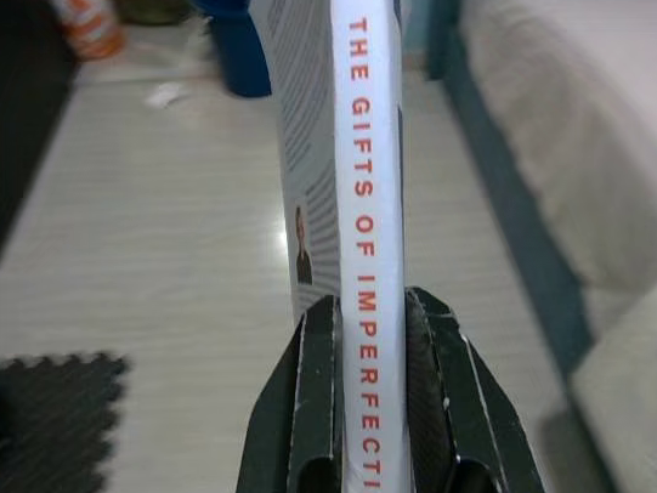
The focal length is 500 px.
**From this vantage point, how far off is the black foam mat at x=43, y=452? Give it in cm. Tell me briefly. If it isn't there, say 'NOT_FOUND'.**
Somewhere near 83.5 cm.

